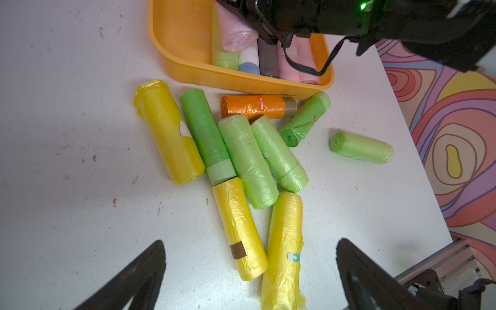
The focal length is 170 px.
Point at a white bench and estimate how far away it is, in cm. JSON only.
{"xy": [67, 188], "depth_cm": 21.7}
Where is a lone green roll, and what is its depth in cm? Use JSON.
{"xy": [361, 147], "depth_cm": 38.2}
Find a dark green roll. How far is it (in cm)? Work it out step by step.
Location: (204, 128)
Edges: (188, 90), (225, 181)
Size in the image = sqrt((225 - 188)^2 + (181 - 90)^2) = 98 px
True size ≈ 14.5 cm
Distance = focal length * true size / size in the image = 170 * 14.5 / 98 = 25.2 cm
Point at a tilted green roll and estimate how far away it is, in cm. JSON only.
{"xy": [305, 118], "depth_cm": 34.3}
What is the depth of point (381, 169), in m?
0.45
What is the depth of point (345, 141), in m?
0.37
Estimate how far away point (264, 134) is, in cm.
29.5
